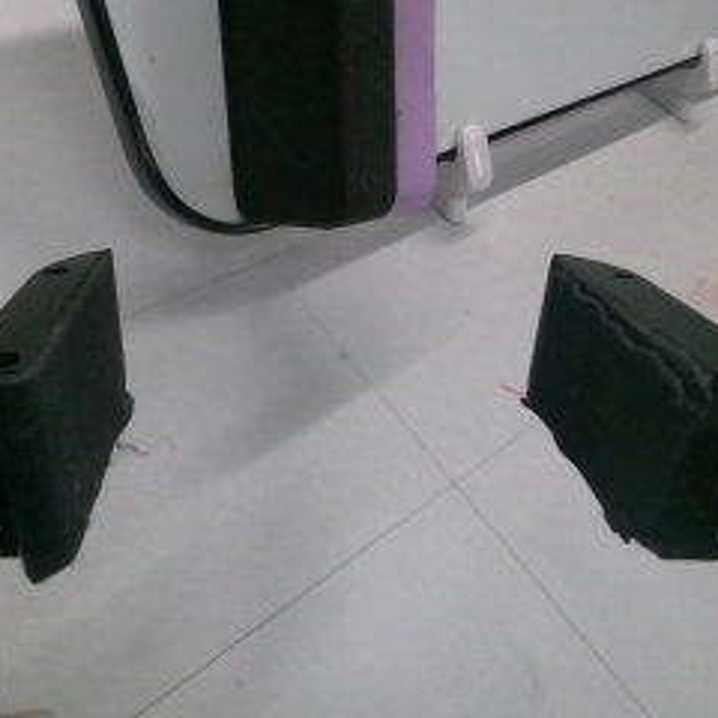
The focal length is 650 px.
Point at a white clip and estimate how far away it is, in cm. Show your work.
Position in the image: (465, 178)
Edges: (444, 214), (487, 136)
Size in the image = √((487 - 444)² + (214 - 136)²) = 89 px
Real size ≈ 3.1 cm
Distance from the camera = focal length × real size / size in the image = 650 × 3.1 / 89 = 22.6 cm
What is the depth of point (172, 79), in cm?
16.0
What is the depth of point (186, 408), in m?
0.179
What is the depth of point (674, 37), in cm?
28.7
